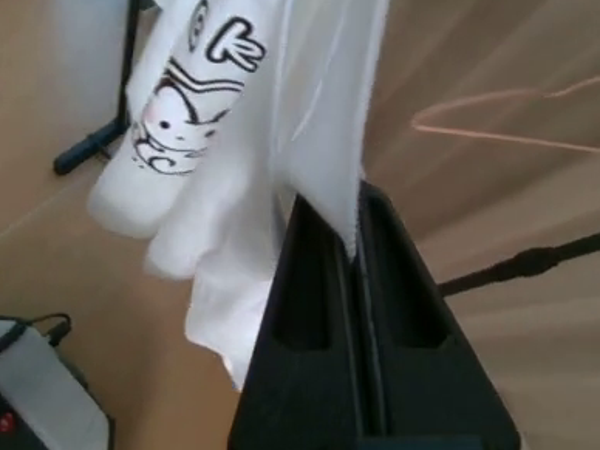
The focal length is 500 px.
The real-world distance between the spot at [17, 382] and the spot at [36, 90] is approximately 742 mm.
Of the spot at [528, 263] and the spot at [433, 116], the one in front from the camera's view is the spot at [528, 263].
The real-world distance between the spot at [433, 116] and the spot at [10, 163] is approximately 981 mm.
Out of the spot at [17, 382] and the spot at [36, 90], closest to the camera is the spot at [17, 382].
